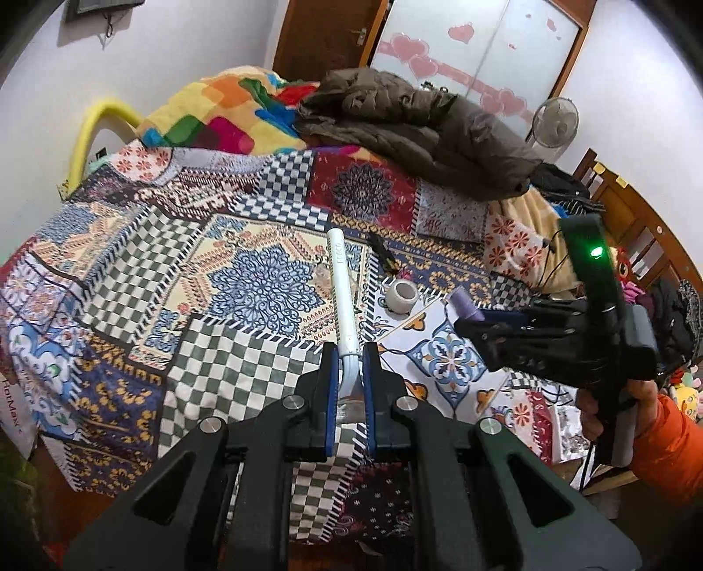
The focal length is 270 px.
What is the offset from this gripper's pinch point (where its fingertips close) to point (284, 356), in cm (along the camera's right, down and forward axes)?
(-6.7, 3.7, 12.3)

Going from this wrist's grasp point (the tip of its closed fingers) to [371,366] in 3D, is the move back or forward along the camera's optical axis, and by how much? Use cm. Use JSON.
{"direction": "back", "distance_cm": 3.3}

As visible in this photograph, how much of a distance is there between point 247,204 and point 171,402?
0.31m

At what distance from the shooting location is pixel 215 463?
0.05 meters

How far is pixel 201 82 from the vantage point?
1.664 ft

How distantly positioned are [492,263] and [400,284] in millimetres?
272

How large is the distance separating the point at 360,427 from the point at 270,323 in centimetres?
14.0

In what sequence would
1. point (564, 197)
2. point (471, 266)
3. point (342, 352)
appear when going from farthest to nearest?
point (564, 197)
point (471, 266)
point (342, 352)

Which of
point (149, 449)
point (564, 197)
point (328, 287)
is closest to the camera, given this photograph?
point (149, 449)

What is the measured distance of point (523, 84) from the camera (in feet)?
4.53

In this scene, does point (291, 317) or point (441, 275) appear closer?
point (291, 317)

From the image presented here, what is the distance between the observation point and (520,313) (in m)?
0.21

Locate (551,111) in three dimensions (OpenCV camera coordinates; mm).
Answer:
(1278, -1104, 1105)

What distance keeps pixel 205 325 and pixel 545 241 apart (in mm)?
572

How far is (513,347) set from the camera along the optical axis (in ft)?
0.50

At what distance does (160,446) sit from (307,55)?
291.7cm

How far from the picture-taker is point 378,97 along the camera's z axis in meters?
0.45

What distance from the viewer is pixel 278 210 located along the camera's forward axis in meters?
0.39

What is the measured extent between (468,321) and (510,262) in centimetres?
31.7

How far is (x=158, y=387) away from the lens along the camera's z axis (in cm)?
19.2

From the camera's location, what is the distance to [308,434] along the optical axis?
0.227ft

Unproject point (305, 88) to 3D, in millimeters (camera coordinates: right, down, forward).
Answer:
(-154, -634, 698)

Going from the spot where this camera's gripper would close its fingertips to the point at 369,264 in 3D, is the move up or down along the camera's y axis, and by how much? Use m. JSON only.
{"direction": "up", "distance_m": 0.060}

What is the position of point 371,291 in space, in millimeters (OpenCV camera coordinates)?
(24, 11, 336)

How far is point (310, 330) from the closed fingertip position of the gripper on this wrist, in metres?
0.16

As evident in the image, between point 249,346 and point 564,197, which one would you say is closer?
point 249,346

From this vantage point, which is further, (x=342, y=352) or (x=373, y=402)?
(x=342, y=352)
